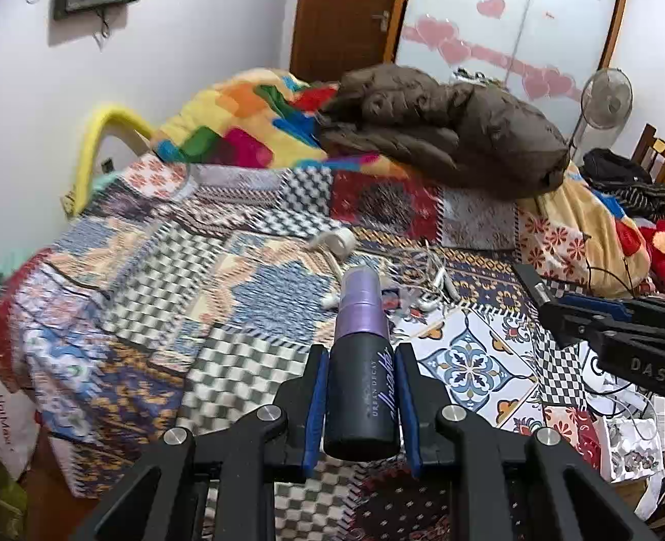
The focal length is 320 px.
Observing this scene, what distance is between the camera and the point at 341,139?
640mm

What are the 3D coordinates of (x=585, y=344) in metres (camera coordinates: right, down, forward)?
(0.480, 0.142, 0.445)

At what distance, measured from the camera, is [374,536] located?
0.809 ft

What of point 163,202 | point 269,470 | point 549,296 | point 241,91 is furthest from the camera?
point 241,91

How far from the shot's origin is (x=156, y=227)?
43.6 centimetres

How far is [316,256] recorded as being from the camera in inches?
17.20

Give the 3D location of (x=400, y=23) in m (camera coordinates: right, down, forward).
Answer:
(0.389, -1.606, 1.533)

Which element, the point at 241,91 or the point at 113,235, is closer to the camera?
the point at 113,235

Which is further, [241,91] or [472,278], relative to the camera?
[241,91]

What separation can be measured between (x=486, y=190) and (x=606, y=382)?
1.432 ft

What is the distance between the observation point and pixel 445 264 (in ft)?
1.468

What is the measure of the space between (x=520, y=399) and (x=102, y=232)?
65.4 cm

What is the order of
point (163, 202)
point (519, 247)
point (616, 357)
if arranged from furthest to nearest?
point (163, 202) → point (519, 247) → point (616, 357)

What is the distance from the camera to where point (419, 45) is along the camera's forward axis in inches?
63.05

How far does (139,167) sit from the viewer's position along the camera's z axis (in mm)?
619

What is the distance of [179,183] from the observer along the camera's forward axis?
653 mm

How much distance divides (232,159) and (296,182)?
0.604ft

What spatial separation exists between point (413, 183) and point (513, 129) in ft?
0.684

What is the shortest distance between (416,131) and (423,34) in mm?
1672

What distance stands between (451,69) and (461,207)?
5.719ft

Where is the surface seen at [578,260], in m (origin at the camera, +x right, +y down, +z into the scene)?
(0.418, -0.020, 0.414)

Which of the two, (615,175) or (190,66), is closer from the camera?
(615,175)

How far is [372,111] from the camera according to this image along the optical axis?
59.7cm
